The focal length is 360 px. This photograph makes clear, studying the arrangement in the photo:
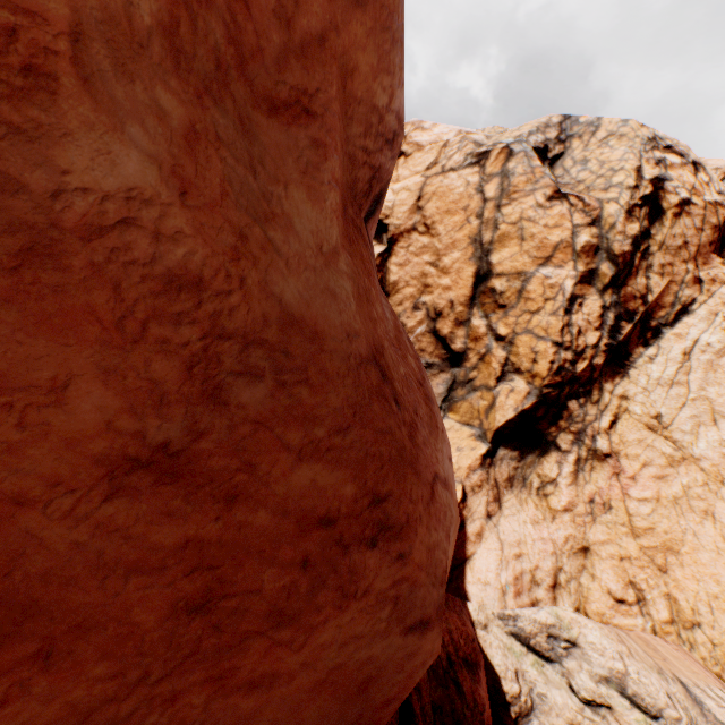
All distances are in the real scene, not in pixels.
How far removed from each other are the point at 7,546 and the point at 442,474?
9.95 feet

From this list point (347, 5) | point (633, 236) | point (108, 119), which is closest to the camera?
point (108, 119)

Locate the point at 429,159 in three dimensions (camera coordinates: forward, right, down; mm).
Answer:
(21406, 3980, -12008)

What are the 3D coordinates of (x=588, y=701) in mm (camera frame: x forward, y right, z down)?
(11430, 7126, 10697)

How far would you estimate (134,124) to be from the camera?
109 centimetres

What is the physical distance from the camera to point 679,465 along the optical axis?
55.4 ft

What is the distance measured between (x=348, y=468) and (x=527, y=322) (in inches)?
687

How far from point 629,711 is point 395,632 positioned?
1460 cm

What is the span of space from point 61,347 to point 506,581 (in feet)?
57.7

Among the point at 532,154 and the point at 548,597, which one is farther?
the point at 532,154

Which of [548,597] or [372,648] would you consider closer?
[372,648]

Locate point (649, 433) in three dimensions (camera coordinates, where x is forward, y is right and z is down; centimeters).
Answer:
(1738, 1376, 339)

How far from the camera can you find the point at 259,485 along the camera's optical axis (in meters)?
1.65

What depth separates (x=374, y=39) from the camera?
8.05 ft

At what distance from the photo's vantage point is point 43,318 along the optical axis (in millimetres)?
1011

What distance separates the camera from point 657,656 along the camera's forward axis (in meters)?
12.4

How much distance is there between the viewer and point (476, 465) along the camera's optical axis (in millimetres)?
17172

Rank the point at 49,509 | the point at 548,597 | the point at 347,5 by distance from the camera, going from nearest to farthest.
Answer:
the point at 49,509 → the point at 347,5 → the point at 548,597

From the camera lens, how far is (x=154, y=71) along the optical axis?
1.17 meters

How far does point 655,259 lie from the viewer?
693 inches

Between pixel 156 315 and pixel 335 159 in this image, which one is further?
pixel 335 159

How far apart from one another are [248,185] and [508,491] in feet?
62.2

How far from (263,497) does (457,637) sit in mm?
11980
